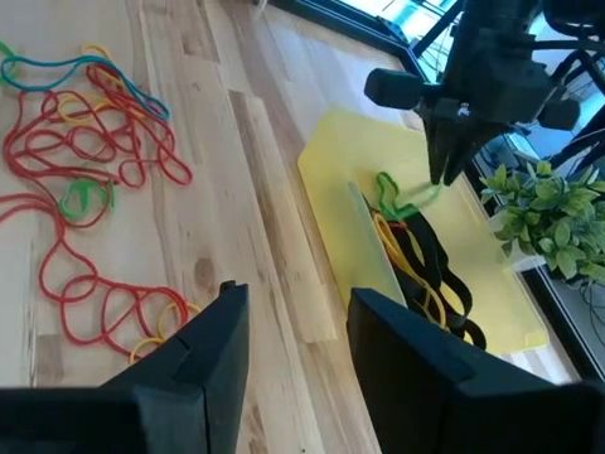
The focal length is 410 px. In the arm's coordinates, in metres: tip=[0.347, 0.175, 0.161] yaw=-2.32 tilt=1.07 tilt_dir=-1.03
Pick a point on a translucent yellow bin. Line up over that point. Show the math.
Translucent yellow bin: pixel (359, 145)
Spot straight below the gripper: (148, 420)
Offset right in the picture ~ 0.180 m
Offset up in the picture ~ 0.294 m
Picture right, in the arm's axes = (cos(yaw), sin(yaw)) = (cos(-2.32), sin(-2.32)) = (-0.681, -0.732)
Picture up, in the arm's axes = (-sin(yaw), cos(yaw)) = (0.732, -0.681)
Move = offset right * picture right + offset up * picture up = 0.180 * (-0.681, -0.732) + 0.294 * (0.732, -0.681) = (0.093, -0.332) m
Goal = tip + move = (0.347, 0.175) + (0.093, -0.332) = (0.440, -0.157) m
Distance to move = sqrt(0.093**2 + (-0.332)**2) = 0.345 m
Lined up before the move (within 0.02 m)? 0.345 >= 0.02, so no
